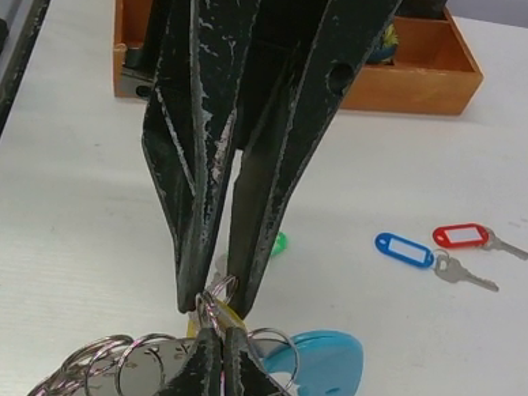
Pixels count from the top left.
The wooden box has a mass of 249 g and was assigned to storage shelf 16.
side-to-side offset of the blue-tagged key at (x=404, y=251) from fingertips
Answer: Right by 14.1 centimetres
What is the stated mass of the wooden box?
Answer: The stated mass of the wooden box is 249 g.
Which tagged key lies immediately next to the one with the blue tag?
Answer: The key with the red tag lies next to the key with the blue tag.
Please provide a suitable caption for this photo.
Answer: A dark, worn gripper reaches down over a white table on which tagged keys are lying.
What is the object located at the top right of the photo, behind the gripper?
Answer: It is an orange-brown, open-topped box that appears to be made of wood.
